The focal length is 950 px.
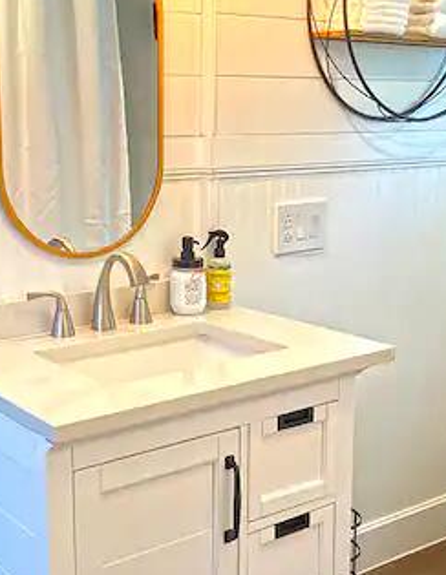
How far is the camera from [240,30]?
7.27 feet

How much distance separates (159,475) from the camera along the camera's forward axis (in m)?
1.58

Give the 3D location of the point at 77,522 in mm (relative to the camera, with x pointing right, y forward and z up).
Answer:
(-233, 1489, -378)

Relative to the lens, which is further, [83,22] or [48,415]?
[83,22]

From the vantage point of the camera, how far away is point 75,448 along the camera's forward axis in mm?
1466

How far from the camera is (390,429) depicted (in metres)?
2.74

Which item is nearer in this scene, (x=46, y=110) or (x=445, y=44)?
(x=46, y=110)

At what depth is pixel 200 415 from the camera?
1.61m

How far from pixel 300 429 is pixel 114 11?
3.09 ft

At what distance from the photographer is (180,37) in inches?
83.6

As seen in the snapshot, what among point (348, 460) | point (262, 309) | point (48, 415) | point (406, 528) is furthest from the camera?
point (406, 528)

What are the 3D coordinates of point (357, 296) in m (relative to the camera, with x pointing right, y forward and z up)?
(0.36, 2.58, -0.03)

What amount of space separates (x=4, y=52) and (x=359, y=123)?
1.01 m

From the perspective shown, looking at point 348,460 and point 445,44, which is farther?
point 445,44

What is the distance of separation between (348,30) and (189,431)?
1196mm

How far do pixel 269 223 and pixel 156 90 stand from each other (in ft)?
1.51

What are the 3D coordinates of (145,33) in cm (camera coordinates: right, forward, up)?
(-17, 205, 54)

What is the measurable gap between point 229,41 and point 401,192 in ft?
2.33

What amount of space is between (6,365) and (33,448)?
0.28 metres

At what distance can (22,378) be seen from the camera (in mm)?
1627

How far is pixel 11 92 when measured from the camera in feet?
6.10

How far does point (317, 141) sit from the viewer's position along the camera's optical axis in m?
2.41

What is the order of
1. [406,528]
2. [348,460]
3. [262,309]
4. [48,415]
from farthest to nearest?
[406,528], [262,309], [348,460], [48,415]
